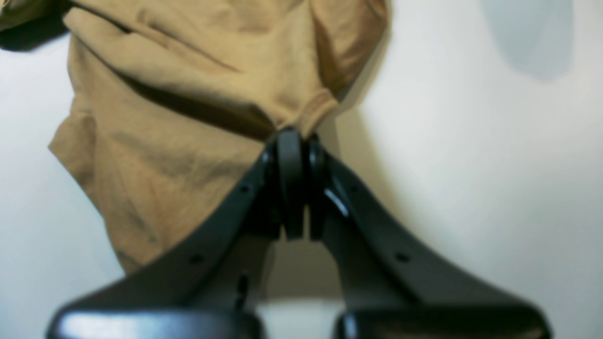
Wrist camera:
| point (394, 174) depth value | 18.6 cm |
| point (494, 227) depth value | 16.8 cm |
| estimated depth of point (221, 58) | 18.4 cm |
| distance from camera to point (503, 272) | 15.9 cm |
